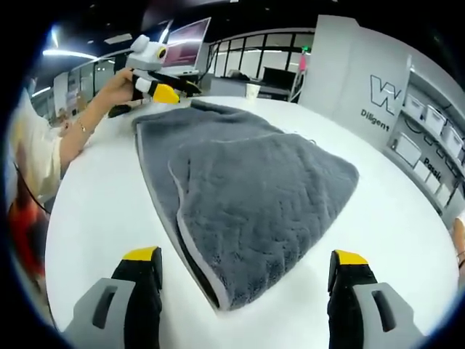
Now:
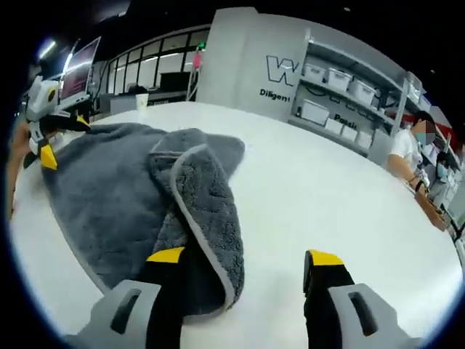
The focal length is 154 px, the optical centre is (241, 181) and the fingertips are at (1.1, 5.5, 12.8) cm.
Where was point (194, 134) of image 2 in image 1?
[315, 147]
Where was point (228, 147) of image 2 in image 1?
[346, 174]
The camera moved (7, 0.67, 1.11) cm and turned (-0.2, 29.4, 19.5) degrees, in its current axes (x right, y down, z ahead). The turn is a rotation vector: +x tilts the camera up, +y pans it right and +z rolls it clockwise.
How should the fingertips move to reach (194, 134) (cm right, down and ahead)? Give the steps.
Same point in image 1: (315, 147)
Lens distortion: too large to triangulate
Estimated depth ≈ 28.8 cm
Right of the camera ≈ -9.4 cm
Down from the camera ≈ -9.4 cm
From the fingertips = (right, down, depth) - fingertips = (-9.4, -9.4, 28.8) - (1.1, 5.5, 12.8) = (-10.5, -14.9, 16.0) cm
Between the fingers? no
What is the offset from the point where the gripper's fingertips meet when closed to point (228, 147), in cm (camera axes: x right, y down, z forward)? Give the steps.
Same point in image 1: (346, 174)
Lens distortion: too large to triangulate
Estimated depth ≈ 30.6 cm
Right of the camera = (x - centre x) · depth / focal length = (228 - 241) · 30.6 / 154 = -2.6 cm
Down from the camera = (y - centre y) · depth / focal length = (147 - 181) · 30.6 / 154 = -6.8 cm
From the fingertips = (right, down, depth) - fingertips = (-2.6, -6.8, 30.6) - (1.1, 5.5, 12.8) = (-3.7, -12.3, 17.8) cm
Between the fingers? no
